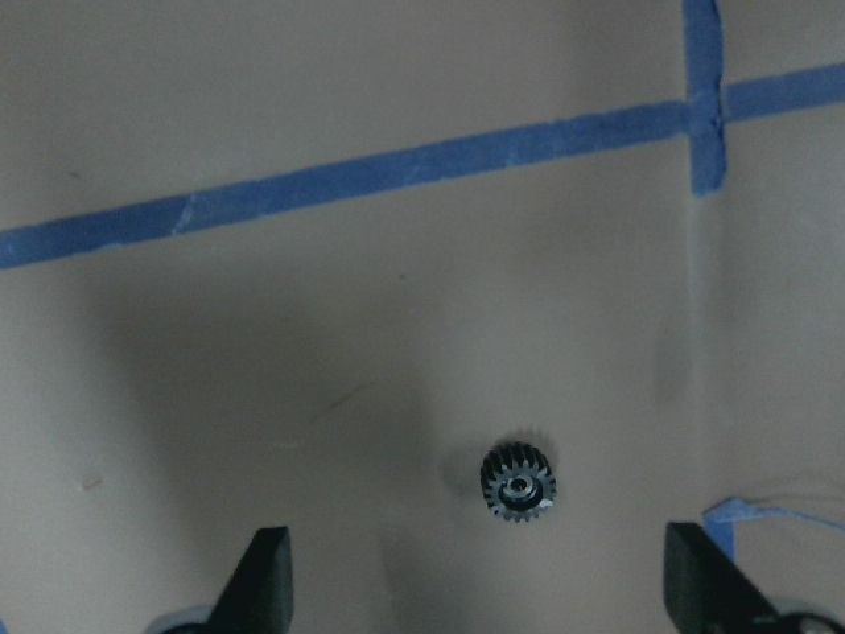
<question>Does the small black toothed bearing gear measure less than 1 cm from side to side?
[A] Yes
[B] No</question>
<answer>B</answer>
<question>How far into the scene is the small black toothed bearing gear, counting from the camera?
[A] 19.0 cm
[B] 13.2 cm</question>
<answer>A</answer>
